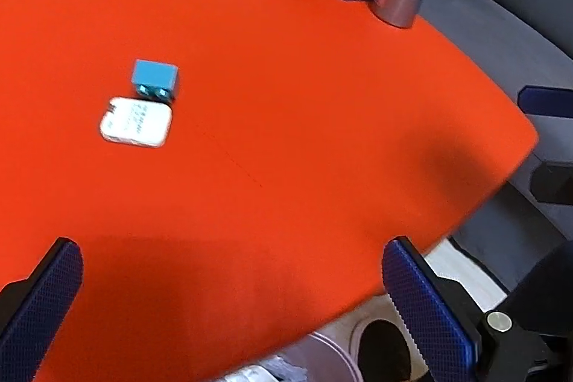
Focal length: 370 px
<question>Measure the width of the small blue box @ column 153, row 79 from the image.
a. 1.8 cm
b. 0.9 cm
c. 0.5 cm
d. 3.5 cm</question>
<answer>d. 3.5 cm</answer>
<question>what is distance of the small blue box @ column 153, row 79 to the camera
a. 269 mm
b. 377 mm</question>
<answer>a. 269 mm</answer>
